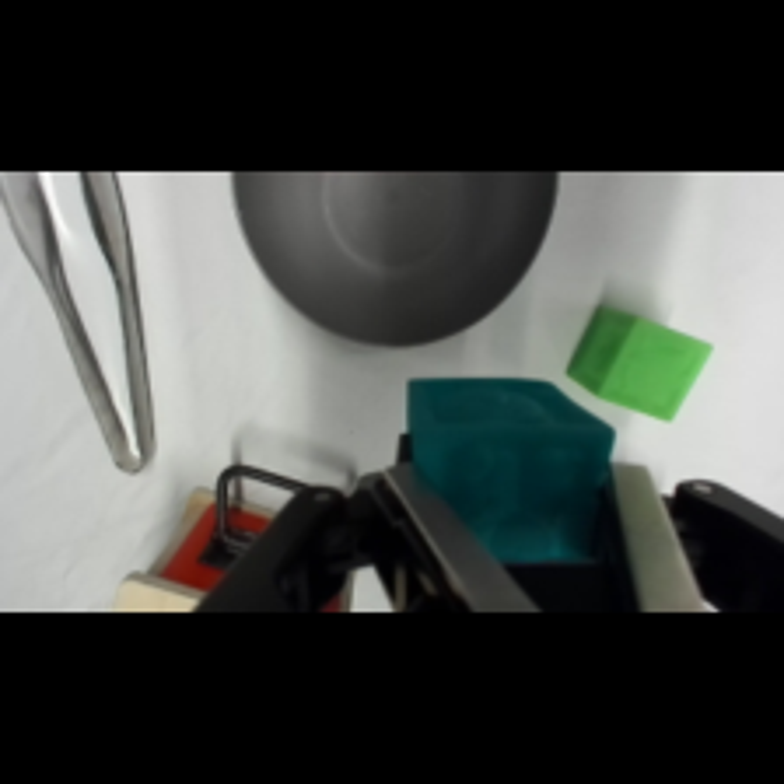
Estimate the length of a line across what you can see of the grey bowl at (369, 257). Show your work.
Actual size: about 15.8 cm
Opposite edges: (260, 259), (533, 259)
Size in the image = 533 - 260 = 273 px
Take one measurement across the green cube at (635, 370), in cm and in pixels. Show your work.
Actual size: about 5.3 cm
Opposite edges: (623, 403), (653, 324)
Size in the image = sqrt((653 - 623)^2 + (403 - 324)^2) = 85 px
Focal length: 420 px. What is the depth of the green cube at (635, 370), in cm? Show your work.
Distance = focal length * actual size / size in the image = 420 * 5.3 / 85 = 26.2 cm
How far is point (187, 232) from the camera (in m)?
0.291
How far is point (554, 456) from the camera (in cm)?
11.1
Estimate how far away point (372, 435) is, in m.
0.340
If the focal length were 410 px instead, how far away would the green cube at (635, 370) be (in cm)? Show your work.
Distance = focal length * actual size / size in the image = 410 * 5.3 / 85 = 25.6 cm
